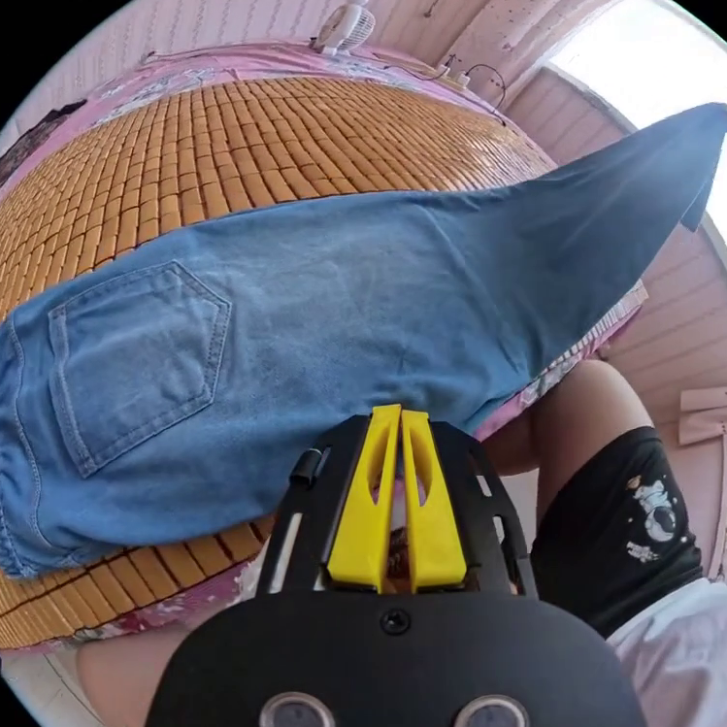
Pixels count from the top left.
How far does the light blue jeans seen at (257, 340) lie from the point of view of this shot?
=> 213 millimeters.
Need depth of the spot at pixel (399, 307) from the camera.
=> 262 millimeters.
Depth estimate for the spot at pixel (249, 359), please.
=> 205 millimeters.
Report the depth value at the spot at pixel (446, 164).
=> 469 millimeters.
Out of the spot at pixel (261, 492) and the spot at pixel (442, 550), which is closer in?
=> The spot at pixel (442, 550).
